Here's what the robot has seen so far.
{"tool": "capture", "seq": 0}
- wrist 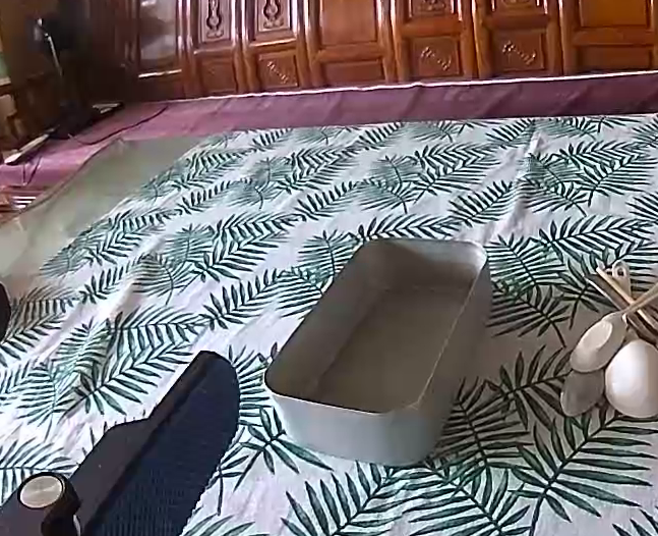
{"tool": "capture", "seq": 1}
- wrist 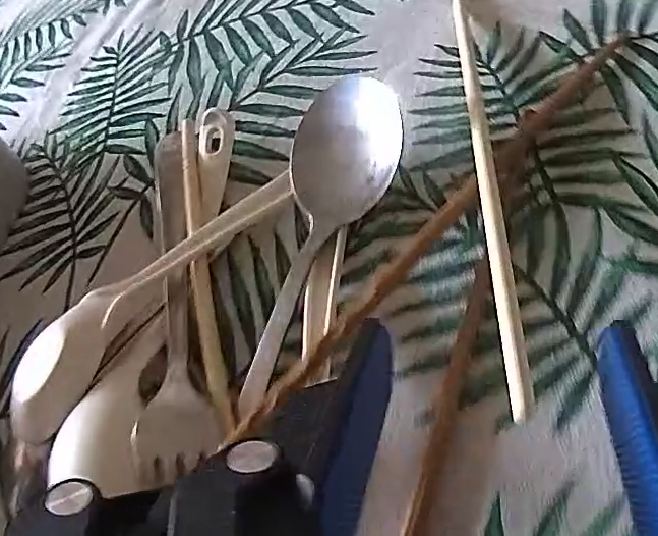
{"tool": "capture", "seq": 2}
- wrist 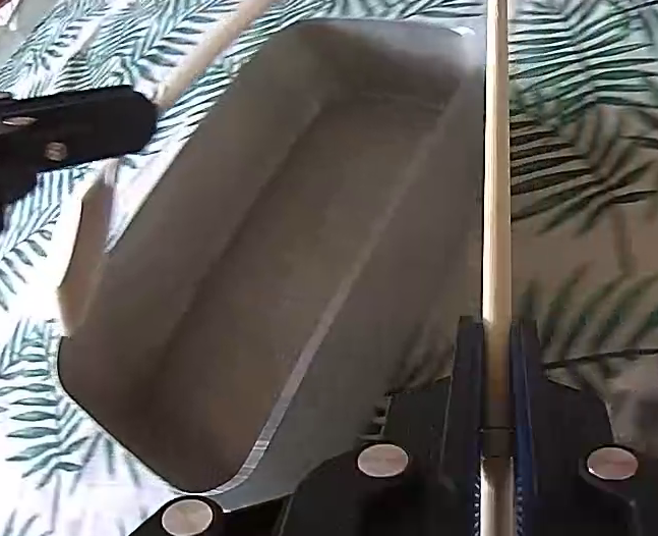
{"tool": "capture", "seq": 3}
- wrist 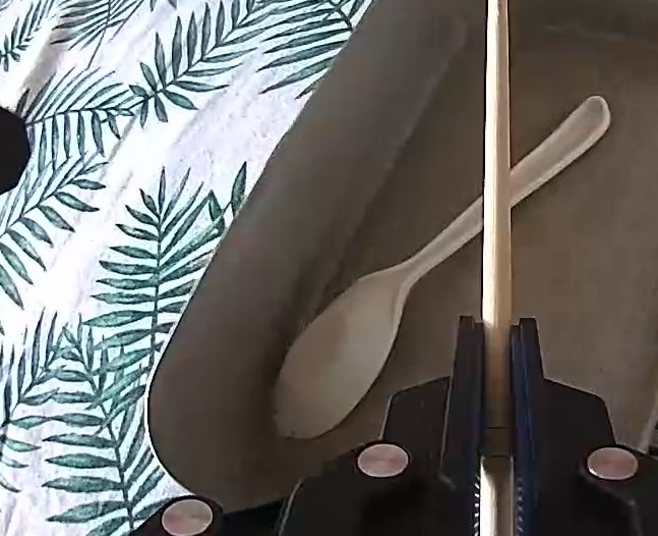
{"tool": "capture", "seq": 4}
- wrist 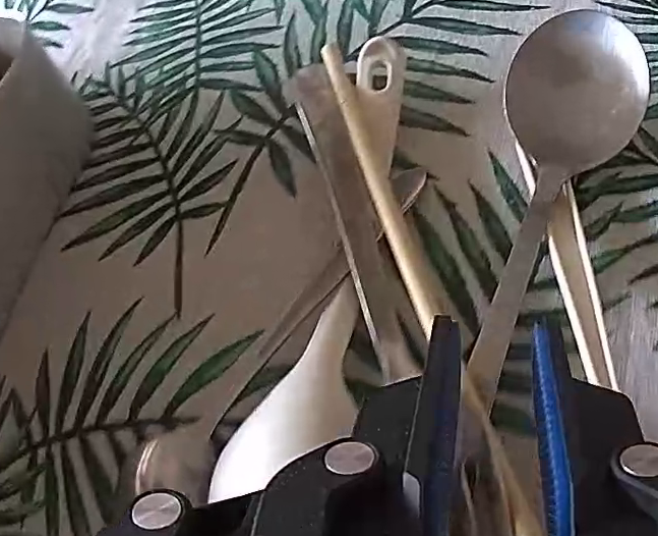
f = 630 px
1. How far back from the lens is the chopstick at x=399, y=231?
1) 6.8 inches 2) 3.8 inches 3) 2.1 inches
1
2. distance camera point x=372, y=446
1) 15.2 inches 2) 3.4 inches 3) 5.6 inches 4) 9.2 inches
2
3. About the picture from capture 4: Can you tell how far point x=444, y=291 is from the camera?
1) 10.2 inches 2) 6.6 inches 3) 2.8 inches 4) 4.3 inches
2
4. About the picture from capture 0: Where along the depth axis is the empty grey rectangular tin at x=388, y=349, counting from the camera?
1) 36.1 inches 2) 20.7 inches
2
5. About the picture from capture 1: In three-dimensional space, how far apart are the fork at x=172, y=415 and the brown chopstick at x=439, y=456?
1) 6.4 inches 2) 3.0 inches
2
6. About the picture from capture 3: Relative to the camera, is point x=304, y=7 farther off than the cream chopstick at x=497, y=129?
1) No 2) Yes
2
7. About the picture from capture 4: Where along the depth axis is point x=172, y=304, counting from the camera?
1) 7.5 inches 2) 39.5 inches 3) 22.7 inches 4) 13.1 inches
1
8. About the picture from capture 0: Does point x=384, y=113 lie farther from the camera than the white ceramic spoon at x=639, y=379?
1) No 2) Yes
2
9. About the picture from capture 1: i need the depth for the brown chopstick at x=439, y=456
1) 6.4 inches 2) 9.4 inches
1
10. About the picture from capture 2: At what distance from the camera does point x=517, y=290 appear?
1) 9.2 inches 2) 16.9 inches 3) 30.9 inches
1
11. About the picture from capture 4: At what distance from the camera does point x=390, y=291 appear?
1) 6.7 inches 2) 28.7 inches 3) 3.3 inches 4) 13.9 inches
1
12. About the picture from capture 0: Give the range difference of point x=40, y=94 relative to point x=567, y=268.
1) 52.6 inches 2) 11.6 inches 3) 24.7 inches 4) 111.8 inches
1
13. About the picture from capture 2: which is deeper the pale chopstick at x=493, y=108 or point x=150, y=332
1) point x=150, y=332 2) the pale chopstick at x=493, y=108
1
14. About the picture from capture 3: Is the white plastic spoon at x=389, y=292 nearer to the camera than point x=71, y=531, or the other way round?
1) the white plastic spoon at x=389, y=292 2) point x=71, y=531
1
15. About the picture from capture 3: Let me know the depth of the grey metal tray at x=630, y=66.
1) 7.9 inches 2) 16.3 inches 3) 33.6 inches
1
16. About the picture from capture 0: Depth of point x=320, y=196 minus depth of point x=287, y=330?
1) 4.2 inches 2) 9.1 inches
2
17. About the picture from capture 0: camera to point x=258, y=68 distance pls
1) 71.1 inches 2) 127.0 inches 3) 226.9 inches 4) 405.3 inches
1
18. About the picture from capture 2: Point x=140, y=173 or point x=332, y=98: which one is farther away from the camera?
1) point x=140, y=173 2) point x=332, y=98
1
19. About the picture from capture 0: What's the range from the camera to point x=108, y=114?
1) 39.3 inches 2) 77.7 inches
2
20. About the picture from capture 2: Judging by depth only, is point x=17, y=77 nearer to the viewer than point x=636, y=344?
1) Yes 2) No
2
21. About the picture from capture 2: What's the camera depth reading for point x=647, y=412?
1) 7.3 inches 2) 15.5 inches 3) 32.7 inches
1
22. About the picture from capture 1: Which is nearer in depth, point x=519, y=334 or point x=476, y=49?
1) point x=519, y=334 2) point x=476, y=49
1
